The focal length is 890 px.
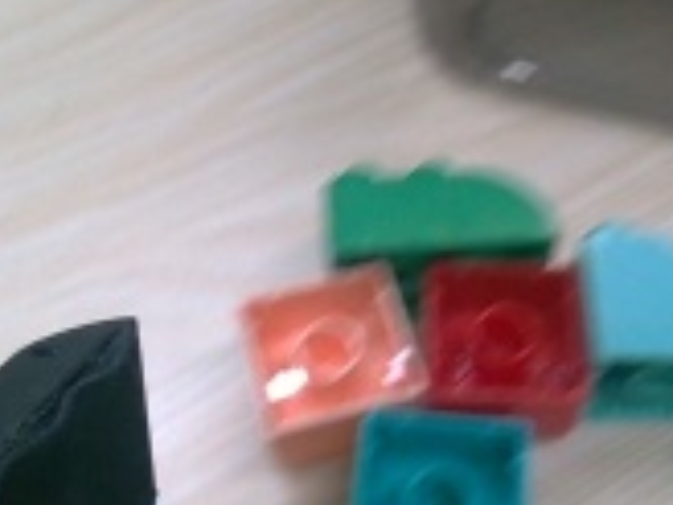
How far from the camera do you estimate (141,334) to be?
0.695 feet

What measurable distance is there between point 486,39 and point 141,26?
10.0 centimetres

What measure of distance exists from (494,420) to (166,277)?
9.2cm

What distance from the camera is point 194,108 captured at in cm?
25.1

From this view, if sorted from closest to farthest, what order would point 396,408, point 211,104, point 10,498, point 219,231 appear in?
point 10,498 → point 396,408 → point 219,231 → point 211,104

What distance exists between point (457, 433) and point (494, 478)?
1.1 cm

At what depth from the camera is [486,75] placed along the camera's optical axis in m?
0.246

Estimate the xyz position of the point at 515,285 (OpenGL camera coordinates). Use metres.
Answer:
(0.038, -0.007, -0.185)

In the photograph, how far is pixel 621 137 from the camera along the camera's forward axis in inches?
9.26

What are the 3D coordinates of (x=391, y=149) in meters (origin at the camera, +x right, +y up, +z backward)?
(0.015, 0.027, -0.238)

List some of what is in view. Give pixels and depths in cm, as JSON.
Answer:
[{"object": "teal brick", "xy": [441, 502], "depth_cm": 16.5}, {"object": "green brick", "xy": [437, 219], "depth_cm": 18.6}, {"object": "red brick", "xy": [506, 342], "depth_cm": 18.2}]

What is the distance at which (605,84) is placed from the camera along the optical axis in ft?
0.794

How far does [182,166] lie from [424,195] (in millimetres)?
78

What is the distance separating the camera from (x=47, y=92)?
0.850ft

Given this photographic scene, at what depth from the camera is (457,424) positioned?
16.7 centimetres

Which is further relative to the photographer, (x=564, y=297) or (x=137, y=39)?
(x=137, y=39)

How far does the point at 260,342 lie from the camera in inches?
7.19

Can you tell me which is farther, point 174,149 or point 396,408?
point 174,149
